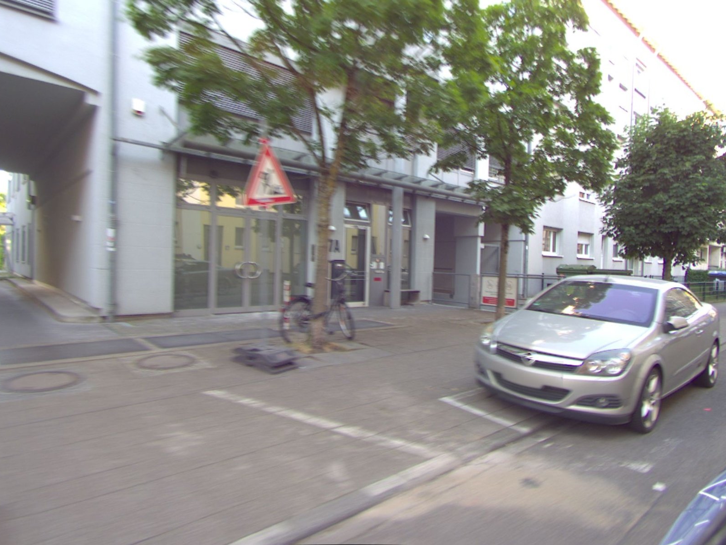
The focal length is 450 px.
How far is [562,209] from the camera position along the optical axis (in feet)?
69.4

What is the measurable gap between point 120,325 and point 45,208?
9.75 m

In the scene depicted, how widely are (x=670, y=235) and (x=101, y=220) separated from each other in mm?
18864

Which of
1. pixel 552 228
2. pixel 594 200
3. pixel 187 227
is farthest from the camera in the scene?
pixel 594 200

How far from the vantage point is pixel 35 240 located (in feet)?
56.2

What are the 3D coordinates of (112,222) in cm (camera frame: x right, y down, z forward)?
(-484, -93, 859)

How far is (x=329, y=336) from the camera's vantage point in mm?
7648

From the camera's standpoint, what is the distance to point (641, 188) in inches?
654

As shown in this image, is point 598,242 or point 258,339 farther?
point 598,242

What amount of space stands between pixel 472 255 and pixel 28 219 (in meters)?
18.3

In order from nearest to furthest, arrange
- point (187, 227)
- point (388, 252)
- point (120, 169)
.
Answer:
point (120, 169) < point (187, 227) < point (388, 252)

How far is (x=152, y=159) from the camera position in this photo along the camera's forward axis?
915 centimetres

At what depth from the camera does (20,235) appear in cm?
2128

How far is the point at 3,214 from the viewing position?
23.9m

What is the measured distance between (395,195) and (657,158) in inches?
413

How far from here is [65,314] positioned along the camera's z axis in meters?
8.56

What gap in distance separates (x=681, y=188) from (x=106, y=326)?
17.9 m

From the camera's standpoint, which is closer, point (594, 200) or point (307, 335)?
point (307, 335)

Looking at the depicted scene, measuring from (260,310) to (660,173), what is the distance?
14749mm

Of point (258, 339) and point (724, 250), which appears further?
point (724, 250)

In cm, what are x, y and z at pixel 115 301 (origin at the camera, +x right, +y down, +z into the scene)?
(-488, 56, 874)

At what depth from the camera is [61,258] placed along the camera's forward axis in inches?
479

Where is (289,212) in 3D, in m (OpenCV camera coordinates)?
(-1.90, -1.48, 11.54)
